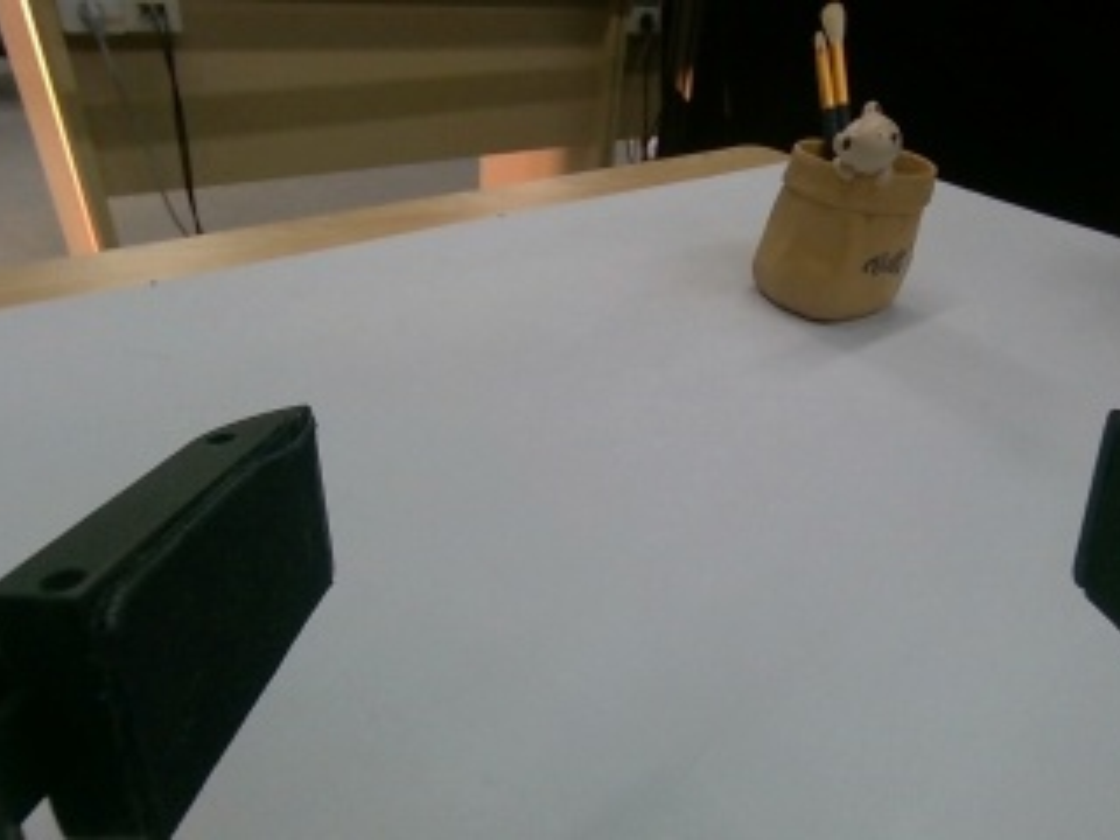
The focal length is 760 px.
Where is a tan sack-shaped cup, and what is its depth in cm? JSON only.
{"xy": [831, 260], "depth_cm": 37.8}
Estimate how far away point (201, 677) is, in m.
0.07
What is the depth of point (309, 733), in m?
0.18
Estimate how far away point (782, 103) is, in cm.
145.6
